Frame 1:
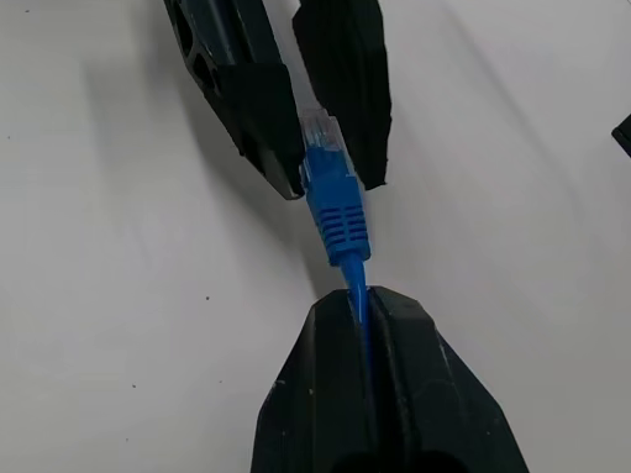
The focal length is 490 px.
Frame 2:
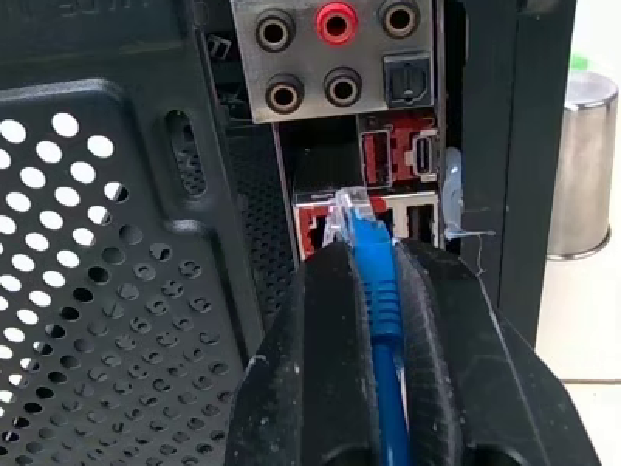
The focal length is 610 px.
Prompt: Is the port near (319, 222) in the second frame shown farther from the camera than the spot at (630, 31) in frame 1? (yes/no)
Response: no

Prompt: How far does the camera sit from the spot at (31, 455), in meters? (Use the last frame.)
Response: 0.177 metres

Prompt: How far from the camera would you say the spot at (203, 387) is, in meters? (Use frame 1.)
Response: 0.121 metres

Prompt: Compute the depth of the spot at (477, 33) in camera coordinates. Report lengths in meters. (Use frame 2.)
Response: 0.111 metres

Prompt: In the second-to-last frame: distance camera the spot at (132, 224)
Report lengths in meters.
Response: 0.141 metres

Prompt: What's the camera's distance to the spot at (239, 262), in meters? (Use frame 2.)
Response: 0.142 metres

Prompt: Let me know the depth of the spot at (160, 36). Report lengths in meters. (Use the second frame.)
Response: 0.110 metres

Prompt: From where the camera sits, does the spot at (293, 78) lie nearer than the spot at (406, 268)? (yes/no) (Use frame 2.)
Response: no

